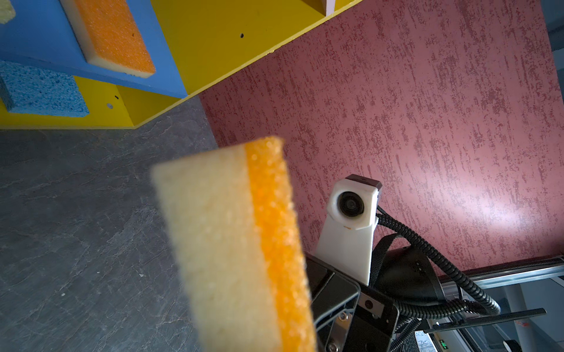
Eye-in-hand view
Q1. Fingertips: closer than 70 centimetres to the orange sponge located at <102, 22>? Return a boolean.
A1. true

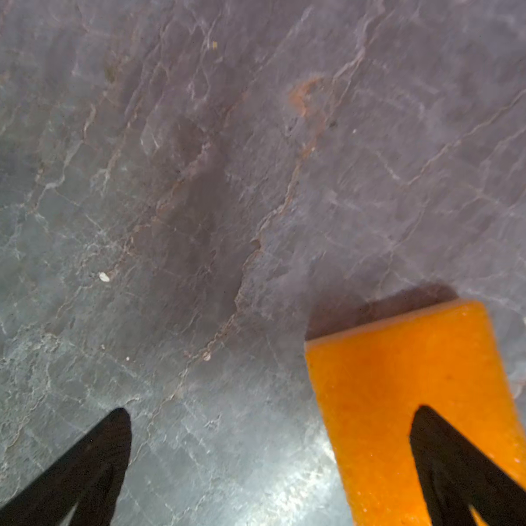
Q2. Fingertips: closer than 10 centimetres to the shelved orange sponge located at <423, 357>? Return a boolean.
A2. true

